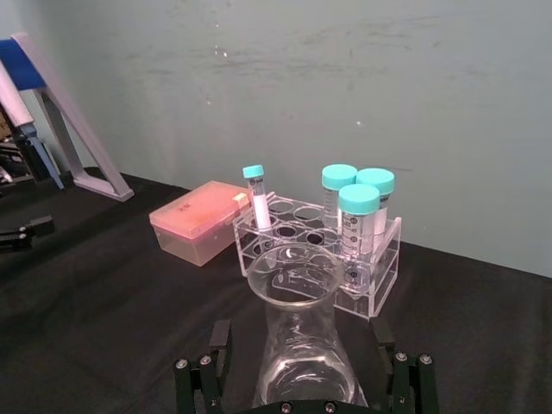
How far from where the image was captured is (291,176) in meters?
0.84

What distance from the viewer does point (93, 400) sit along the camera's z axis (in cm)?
28.0

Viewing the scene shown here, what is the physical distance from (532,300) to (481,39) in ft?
1.30

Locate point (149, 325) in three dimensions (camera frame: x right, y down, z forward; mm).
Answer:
(-128, 120, 344)

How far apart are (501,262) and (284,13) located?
2.094 feet

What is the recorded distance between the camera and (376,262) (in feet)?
0.94

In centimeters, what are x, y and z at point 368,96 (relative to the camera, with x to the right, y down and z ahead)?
(17.6, -21.1, 64.0)

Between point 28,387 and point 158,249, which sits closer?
point 28,387

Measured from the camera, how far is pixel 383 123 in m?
0.65

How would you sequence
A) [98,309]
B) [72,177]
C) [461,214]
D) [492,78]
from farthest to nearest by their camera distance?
[72,177] > [461,214] > [492,78] > [98,309]

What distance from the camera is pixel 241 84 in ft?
2.59

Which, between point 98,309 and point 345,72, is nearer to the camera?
point 98,309

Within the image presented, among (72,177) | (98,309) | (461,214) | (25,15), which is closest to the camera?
(98,309)

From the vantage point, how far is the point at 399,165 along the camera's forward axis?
670 mm

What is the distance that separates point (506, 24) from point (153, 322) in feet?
2.00

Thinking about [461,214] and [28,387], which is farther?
[461,214]

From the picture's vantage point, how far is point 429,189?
0.66m

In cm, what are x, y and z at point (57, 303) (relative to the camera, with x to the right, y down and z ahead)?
(-25.1, 11.0, 38.8)

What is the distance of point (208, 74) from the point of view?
83.3 centimetres

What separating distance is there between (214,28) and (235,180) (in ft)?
1.27

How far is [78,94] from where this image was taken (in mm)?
1222

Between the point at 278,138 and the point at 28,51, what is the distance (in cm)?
48.7

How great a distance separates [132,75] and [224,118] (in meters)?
0.36
